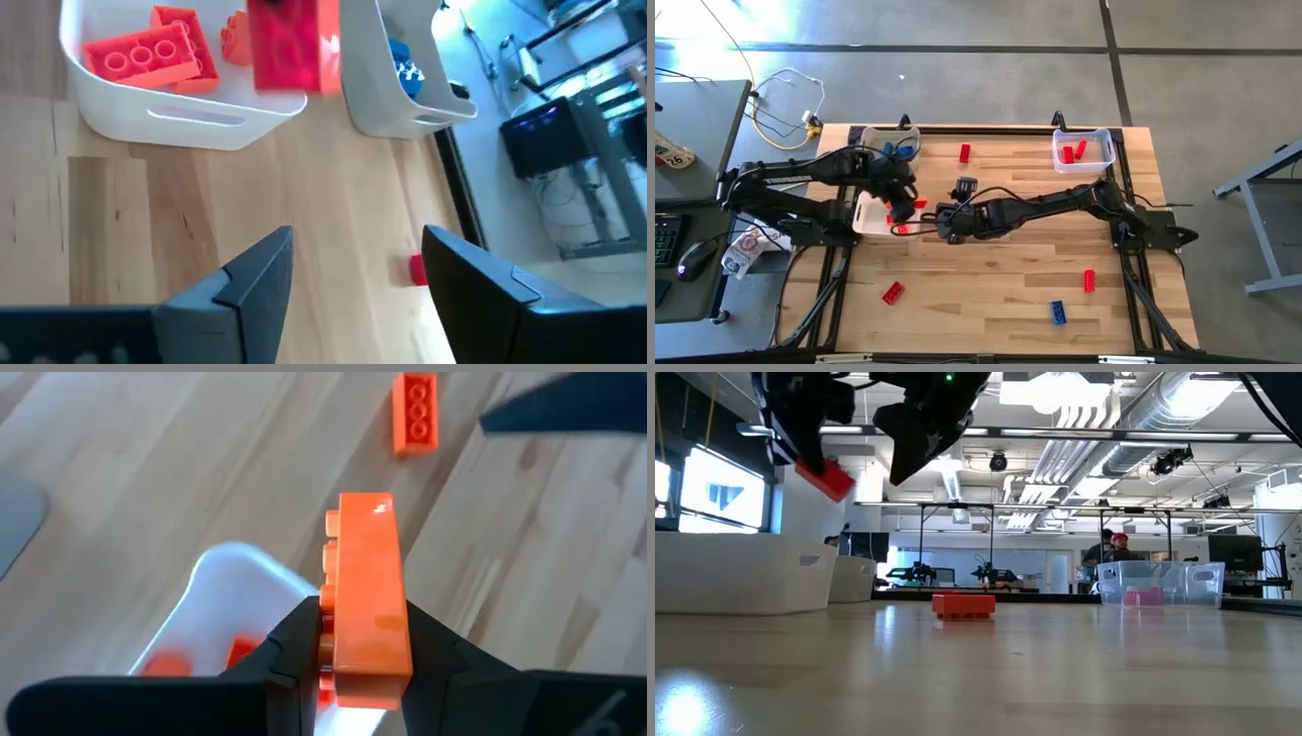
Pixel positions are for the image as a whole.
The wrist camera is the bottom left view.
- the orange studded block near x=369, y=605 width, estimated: 2.3 centimeters
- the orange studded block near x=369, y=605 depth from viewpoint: 8.5 centimeters
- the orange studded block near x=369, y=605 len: 6.6 centimeters
